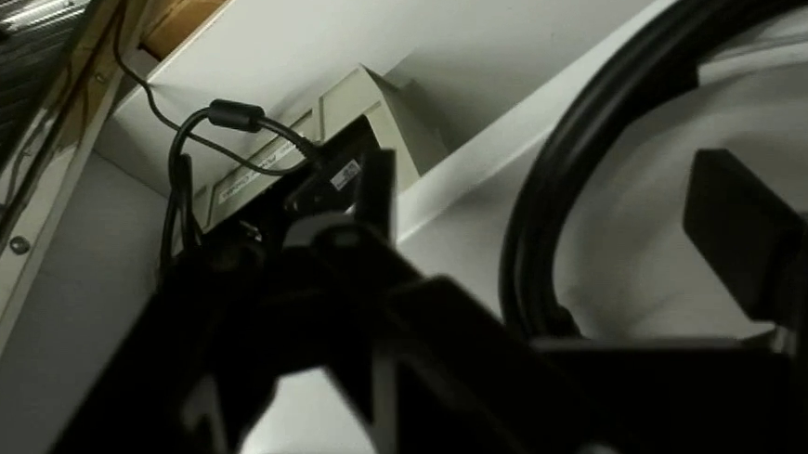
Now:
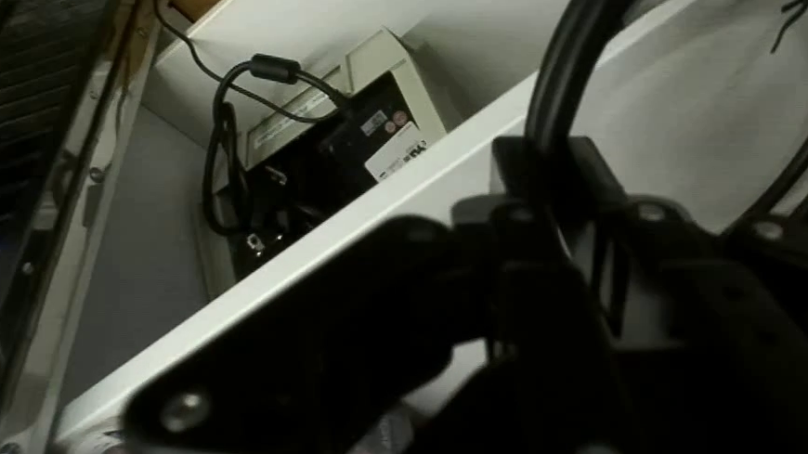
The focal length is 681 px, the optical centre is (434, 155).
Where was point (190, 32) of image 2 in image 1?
[150, 77]
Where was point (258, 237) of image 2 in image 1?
hidden
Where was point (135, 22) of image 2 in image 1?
[93, 67]
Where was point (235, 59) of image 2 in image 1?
[195, 106]
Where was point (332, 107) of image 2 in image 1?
[300, 157]
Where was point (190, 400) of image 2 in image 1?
on the gripper
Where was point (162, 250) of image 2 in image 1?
[104, 325]
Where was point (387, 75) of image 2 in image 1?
[361, 120]
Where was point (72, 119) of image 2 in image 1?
out of view
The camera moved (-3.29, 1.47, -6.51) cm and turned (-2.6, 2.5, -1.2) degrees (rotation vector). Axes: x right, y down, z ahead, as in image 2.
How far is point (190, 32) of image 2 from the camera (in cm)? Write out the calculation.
In image 1: (150, 77)
Lens distortion: small
Without the rotation = (150, 77) rotated by (2.6, -2.5, 1.2) degrees = (115, 37)
Disparity in x = 115 - 190 = -75 px
Pixels from centre = 115 - 434 = -319 px
Depth = (focal length × move right - pixels from centre × move ahead) / disparity = (681 × (-3.29) - (-319) × (-6.51)) / (-75) = (-2240.49 - 2076.69) / (-75) = -4317.18 / (-75) = 57.6 cm
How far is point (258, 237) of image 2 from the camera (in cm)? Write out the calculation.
In image 1: hidden, so can't triangulate
Depth by eye ≈ 50.3 cm
